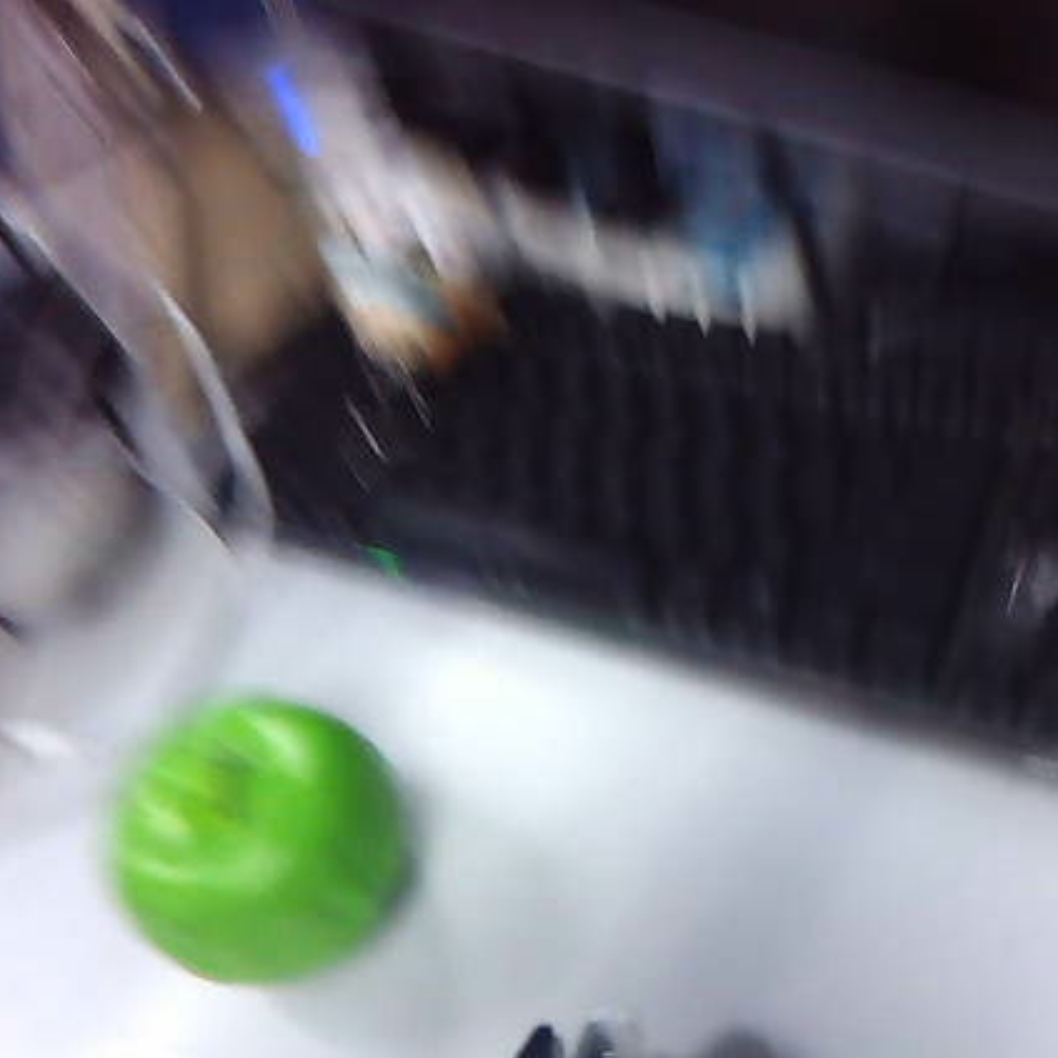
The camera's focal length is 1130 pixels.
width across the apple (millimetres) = 81
